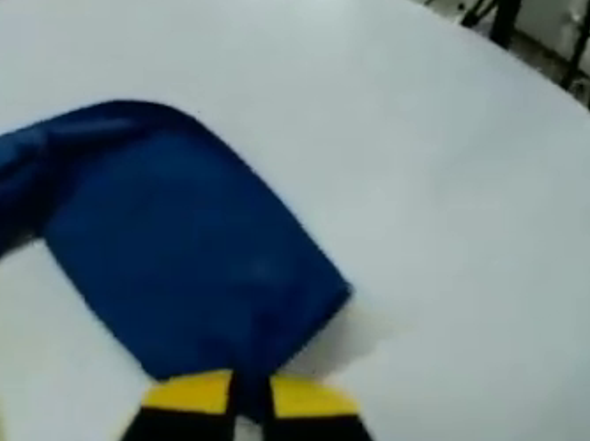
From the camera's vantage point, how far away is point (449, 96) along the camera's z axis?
226mm

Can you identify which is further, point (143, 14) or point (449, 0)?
point (449, 0)

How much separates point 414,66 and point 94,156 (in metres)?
0.225

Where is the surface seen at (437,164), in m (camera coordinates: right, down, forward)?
(0.076, -0.028, 0.186)

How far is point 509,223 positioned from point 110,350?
0.612ft

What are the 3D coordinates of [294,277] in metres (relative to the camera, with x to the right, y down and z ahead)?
(0.000, 0.021, 0.136)

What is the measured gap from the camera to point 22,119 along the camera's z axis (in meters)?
0.231

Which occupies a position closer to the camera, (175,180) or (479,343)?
(479,343)

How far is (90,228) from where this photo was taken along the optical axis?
15.5 centimetres

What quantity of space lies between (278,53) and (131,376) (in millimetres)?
237

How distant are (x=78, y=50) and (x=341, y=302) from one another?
33.9cm

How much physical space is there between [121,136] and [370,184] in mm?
136

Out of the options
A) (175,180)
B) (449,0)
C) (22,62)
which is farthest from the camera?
(449,0)

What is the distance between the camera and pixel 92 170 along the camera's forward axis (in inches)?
6.94

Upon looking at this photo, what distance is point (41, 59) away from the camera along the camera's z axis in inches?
11.54

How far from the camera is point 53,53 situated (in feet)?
0.967

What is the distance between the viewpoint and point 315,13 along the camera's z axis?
30.6cm

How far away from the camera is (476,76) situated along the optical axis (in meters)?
0.243

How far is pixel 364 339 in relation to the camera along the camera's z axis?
130mm

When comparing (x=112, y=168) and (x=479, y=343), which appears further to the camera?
(x=112, y=168)

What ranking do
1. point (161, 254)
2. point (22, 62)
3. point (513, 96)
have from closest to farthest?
point (161, 254) < point (513, 96) < point (22, 62)

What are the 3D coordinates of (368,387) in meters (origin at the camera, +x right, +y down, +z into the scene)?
(0.027, 0.058, 0.118)

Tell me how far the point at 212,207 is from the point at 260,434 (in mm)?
97
